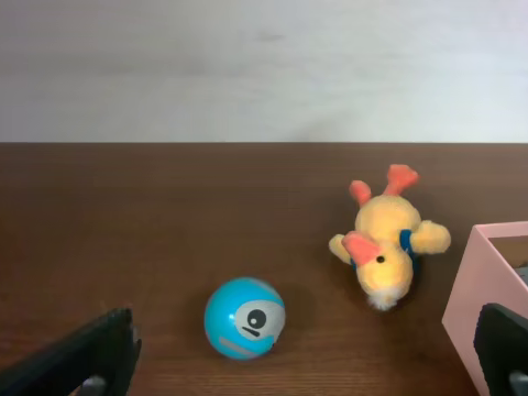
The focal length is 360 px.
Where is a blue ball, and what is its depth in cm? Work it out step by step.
Pixel: (244, 314)
Edges: (244, 277), (244, 359)
Apparent size = 359 - 277 = 82 px
Physical size ≈ 5.5 cm
Distance = focal length × physical size / apparent size = 360 × 5.5 / 82 = 24.1 cm
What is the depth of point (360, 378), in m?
0.259
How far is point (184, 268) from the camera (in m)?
0.350
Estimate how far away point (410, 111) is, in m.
0.604
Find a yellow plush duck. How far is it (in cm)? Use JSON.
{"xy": [393, 237], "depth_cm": 32.7}
